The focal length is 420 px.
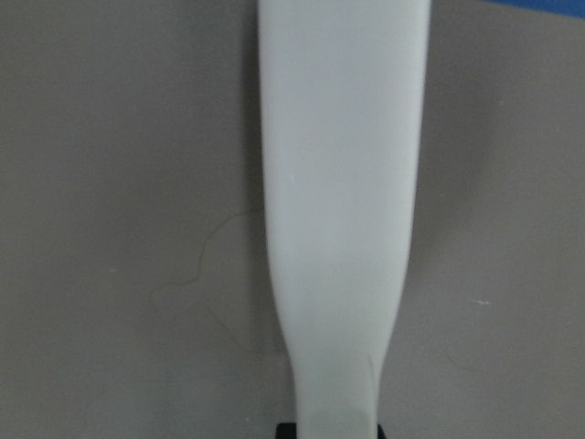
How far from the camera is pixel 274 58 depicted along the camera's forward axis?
15.0 centimetres

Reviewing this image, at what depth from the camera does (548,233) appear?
183mm

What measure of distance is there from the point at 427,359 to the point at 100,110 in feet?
0.588

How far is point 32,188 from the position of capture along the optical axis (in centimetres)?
17.5

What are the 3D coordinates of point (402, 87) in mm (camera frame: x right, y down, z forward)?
(40, -47, 153)

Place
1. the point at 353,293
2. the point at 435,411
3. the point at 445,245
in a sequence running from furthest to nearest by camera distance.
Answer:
the point at 435,411
the point at 445,245
the point at 353,293

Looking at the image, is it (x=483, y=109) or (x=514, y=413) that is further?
(x=514, y=413)

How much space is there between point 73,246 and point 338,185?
0.117m

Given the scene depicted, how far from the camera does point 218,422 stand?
20.4cm

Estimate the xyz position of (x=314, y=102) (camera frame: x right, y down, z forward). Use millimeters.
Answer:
(7, -41, 149)

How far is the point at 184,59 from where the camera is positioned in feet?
0.534

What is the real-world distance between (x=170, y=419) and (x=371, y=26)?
7.61 inches

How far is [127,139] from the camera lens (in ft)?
0.558

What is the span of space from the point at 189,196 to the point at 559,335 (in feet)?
0.590

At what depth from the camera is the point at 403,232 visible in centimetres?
16.6

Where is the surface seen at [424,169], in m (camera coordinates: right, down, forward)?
(0.054, -0.020, 0.175)

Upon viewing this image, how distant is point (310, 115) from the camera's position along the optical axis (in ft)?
0.493

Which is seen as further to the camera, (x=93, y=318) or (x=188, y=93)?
(x=93, y=318)

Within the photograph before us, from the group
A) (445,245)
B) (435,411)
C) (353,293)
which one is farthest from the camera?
(435,411)

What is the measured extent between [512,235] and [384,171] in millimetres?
71

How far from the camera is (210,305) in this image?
189 millimetres

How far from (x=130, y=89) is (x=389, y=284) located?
12.7 cm

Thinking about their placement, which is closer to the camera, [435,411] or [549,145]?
[549,145]
